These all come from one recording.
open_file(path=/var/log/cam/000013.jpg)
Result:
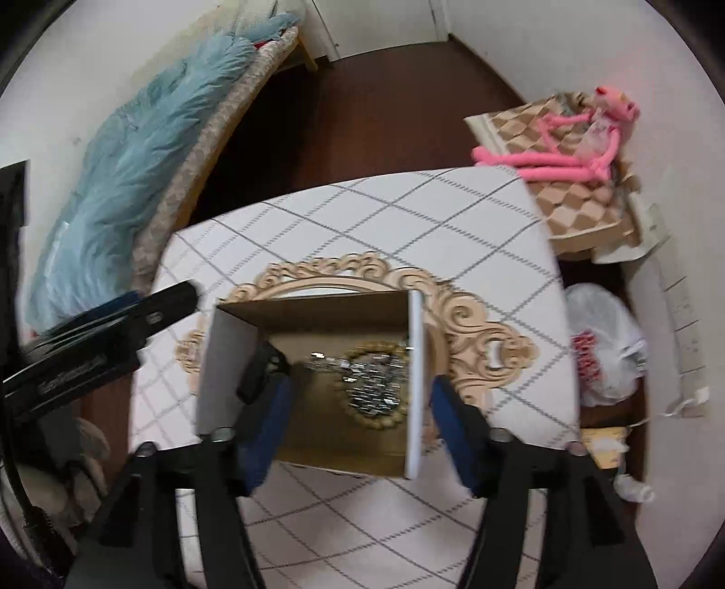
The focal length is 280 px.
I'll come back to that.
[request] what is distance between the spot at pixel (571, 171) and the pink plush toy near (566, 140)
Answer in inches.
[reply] 6 inches.
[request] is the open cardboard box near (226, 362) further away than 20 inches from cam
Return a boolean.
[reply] False
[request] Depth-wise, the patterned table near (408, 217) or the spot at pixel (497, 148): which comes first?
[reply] The patterned table near (408, 217).
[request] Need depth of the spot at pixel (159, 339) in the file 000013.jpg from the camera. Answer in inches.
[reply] 14 inches.
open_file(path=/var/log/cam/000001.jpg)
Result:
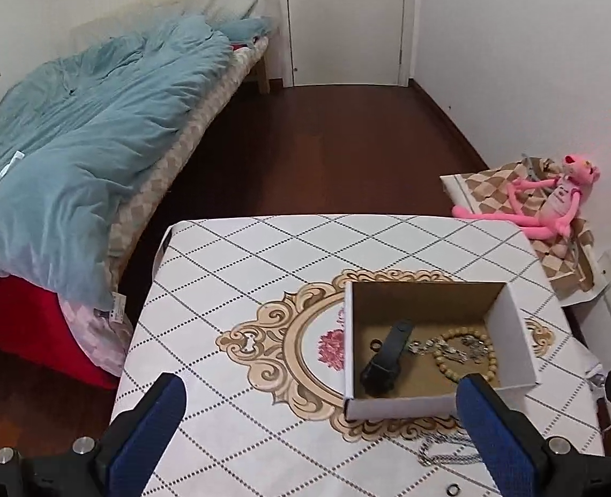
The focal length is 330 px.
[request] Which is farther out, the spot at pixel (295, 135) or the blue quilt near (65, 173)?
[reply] The spot at pixel (295, 135).
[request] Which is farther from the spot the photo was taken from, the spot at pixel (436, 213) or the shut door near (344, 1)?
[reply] The shut door near (344, 1).
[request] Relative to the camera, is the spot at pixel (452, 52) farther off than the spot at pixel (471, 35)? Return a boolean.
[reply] True
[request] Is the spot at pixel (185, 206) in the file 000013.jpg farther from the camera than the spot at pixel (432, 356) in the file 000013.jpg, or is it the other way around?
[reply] The spot at pixel (185, 206) in the file 000013.jpg.
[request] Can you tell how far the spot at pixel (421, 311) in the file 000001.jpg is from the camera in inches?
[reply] 14 inches.
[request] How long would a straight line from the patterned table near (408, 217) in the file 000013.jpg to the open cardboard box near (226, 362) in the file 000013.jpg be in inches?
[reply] 9 inches.
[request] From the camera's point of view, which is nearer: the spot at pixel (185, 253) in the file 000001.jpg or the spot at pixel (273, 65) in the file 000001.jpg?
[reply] The spot at pixel (185, 253) in the file 000001.jpg.
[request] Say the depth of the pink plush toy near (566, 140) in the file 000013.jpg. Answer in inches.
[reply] 19 inches.
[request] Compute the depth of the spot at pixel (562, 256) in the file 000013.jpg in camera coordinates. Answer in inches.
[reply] 19 inches.
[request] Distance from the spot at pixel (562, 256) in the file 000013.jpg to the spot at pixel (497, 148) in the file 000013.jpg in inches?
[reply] 12 inches.
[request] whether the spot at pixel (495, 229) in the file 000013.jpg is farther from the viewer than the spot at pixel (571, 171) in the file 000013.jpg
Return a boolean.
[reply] False
